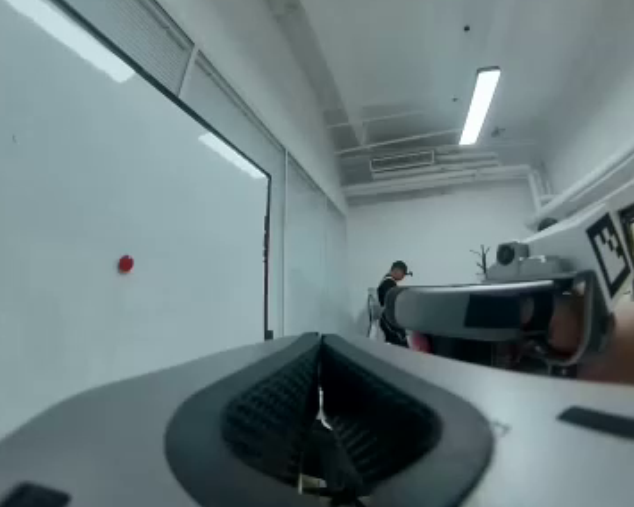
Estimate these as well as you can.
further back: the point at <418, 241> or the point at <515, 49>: the point at <418, 241>
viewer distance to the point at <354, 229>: 415 centimetres
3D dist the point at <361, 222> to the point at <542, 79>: 309 centimetres
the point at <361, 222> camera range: 413 centimetres
